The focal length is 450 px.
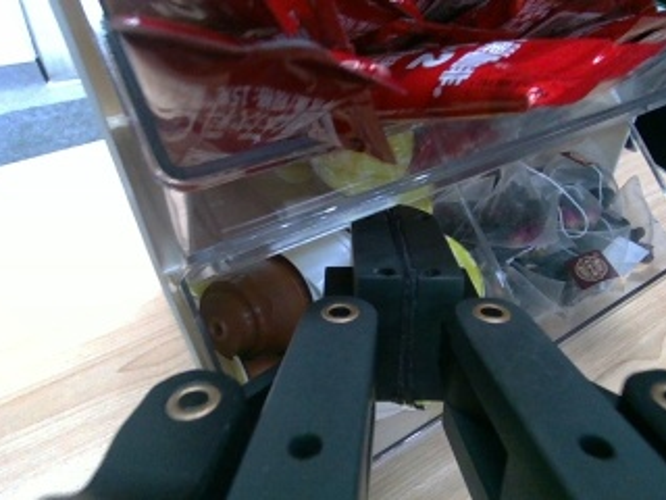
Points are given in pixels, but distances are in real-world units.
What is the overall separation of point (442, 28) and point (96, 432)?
253 mm

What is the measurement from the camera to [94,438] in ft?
0.78

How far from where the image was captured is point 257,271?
19.9 cm

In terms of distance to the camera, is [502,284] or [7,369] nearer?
[502,284]

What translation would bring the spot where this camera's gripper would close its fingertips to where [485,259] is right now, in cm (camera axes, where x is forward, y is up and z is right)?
(9.5, -0.2, 5.4)

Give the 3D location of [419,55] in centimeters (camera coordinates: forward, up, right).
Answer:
(7.3, 3.2, 1.4)

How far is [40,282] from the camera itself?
0.971 ft

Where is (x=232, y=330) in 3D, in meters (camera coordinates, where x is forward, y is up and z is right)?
(0.188, -0.033, -0.041)

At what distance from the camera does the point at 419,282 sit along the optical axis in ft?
0.28

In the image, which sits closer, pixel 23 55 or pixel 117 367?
pixel 117 367

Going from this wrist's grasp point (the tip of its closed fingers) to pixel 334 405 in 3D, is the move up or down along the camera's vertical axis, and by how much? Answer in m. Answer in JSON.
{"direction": "down", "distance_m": 0.018}

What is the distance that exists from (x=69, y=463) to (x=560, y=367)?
250mm

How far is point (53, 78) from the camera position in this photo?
1.49m

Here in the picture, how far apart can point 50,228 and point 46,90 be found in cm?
139.3

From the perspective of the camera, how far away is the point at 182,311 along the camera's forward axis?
16.6cm

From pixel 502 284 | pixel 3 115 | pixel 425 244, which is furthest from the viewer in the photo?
pixel 3 115

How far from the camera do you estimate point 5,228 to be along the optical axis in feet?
1.06

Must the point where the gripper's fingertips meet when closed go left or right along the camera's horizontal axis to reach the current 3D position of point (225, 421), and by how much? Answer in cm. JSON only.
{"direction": "left", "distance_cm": 3.0}

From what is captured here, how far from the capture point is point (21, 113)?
1.36m

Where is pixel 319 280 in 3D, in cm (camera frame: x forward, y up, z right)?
(20.4, -1.3, -0.6)

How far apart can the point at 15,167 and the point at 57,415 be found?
21.4 centimetres

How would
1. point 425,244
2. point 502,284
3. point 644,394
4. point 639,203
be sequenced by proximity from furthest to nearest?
1. point 639,203
2. point 502,284
3. point 425,244
4. point 644,394

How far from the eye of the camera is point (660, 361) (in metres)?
0.28

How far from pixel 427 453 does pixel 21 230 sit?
0.30 metres

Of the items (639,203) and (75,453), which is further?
(639,203)

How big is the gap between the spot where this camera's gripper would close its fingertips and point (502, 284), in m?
0.14

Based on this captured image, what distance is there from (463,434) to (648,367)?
276 mm
